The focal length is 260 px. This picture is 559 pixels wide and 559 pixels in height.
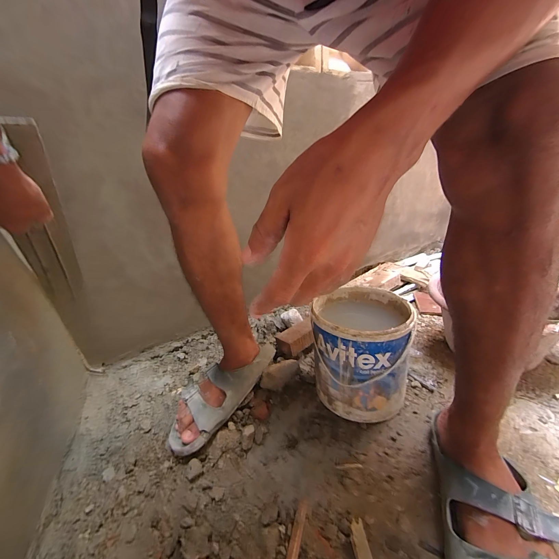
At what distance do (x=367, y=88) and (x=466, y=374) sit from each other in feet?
2.572

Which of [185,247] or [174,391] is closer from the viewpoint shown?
[185,247]

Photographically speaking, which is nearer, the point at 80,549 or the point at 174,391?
the point at 80,549

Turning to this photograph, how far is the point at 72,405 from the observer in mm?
506

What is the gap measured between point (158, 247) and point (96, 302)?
172 mm

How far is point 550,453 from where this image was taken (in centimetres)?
39.0

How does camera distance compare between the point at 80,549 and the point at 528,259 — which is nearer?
the point at 528,259

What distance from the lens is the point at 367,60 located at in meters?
0.294

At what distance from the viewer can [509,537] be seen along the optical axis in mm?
283

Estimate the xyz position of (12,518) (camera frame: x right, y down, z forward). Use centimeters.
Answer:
(-32.4, 28.9, 31.8)

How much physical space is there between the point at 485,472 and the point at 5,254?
769 millimetres

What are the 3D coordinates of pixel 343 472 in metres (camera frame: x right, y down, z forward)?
(0.097, 0.295, 0.399)

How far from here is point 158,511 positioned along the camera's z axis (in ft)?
1.240

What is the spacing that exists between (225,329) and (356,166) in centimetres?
39.2

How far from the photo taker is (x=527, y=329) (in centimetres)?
25.9

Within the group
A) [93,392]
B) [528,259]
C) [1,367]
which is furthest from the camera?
[93,392]

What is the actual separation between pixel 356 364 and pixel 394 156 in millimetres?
344

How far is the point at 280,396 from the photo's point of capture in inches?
21.03

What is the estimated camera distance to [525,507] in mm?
295

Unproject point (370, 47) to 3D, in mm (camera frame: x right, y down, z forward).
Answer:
(97, -248, 280)

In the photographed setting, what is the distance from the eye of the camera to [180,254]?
399mm

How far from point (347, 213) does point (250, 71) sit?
0.287m

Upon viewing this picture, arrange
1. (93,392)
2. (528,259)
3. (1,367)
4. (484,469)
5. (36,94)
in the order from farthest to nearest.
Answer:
(93,392) → (36,94) → (1,367) → (484,469) → (528,259)
